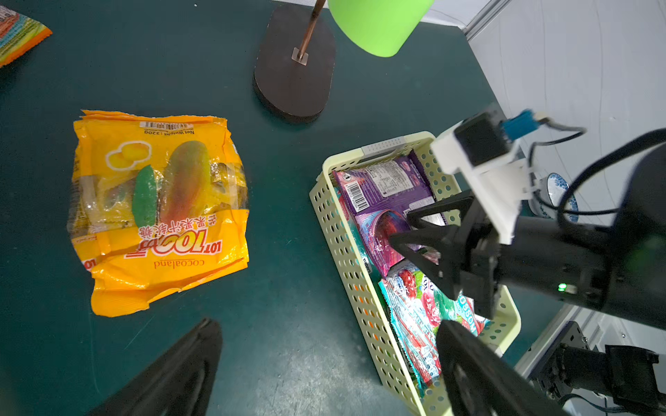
Prompt: Which is closest to the camera between the purple candy bag at (382, 188) and the orange-yellow candy bag at (158, 208)?
Response: The orange-yellow candy bag is nearer the lens.

Prompt: Estimate the distance between the camera and pixel (529, 50).
Response: 59.5 cm.

Prompt: Measure how far the purple candy bag at (382, 188) and the orange-yellow candy bag at (158, 208) are from each other.
Response: Roughly 24.8 cm in a straight line.

Prompt: Pixel (482, 392) or pixel (85, 80): which one is farther away from the camera?
Response: The more distant is pixel (85, 80).

Prompt: What is the true 3D distance from pixel (485, 399) to pixel (423, 173)?
Response: roughly 29.5 cm

Prompt: Pixel (482, 392) is how far from pixel (329, 377)?
Response: Just about 26.0 cm.

Prompt: Can you tell if pixel (189, 251) is more than 10 cm away from the camera?
Response: Yes.

Prompt: Can you see whether pixel (485, 399) or pixel (423, 173) is farther from the camera?
Response: Pixel (423, 173) is the farther one.

